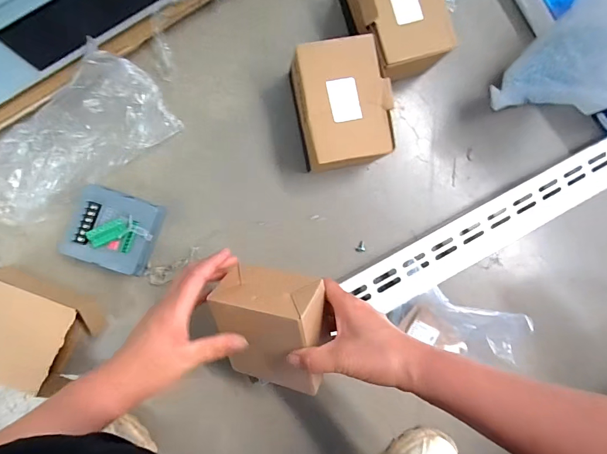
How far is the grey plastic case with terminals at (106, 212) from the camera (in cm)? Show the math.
Edge pixels: (71, 217), (154, 247)
Physical size ~ 11.3 cm
Apparent size = sqrt((154 - 71)**2 + (247 - 217)**2) = 88 px
Focal length ~ 350 px
Distance from the camera = focal length * physical size / apparent size = 350 * 11.3 / 88 = 44.9 cm
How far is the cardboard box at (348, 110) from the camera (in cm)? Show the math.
Edge pixels: (332, 39), (355, 164)
Physical size ~ 17.7 cm
Apparent size = sqrt((355 - 332)**2 + (164 - 39)**2) = 127 px
Distance from the camera = focal length * physical size / apparent size = 350 * 17.7 / 127 = 48.8 cm
